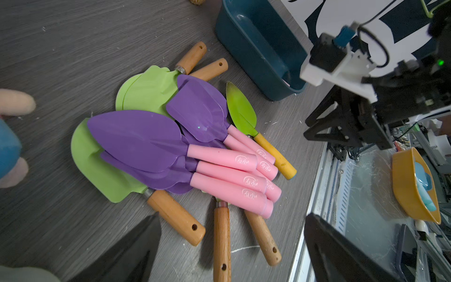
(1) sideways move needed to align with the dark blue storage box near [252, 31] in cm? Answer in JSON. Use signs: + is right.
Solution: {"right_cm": 6.2}
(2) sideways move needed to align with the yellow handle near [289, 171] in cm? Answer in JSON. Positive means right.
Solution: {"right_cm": 10.9}
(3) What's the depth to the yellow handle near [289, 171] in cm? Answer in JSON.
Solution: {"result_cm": 28.9}
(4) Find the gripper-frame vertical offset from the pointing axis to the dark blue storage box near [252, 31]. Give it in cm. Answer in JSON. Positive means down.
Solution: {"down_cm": -12.9}
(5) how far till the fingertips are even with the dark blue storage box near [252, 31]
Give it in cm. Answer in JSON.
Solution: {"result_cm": 42.1}
